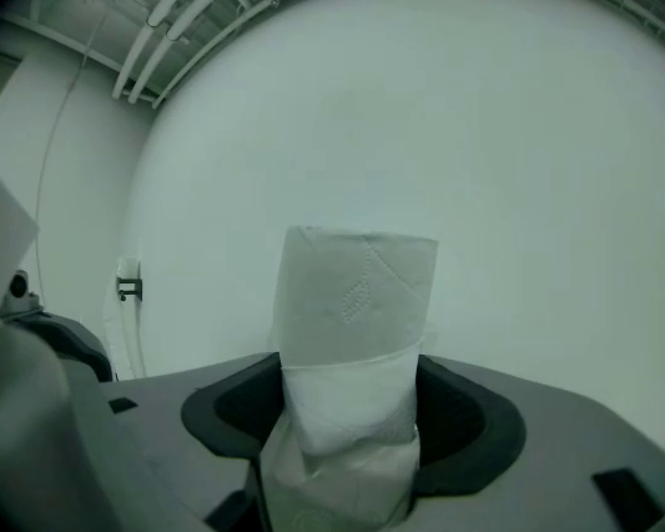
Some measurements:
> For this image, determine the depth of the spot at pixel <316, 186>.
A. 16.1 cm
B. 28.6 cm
B
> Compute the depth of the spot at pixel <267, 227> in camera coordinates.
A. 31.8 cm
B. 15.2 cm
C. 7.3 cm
A
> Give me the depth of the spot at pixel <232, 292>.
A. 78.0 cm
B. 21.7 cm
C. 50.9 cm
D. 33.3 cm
D
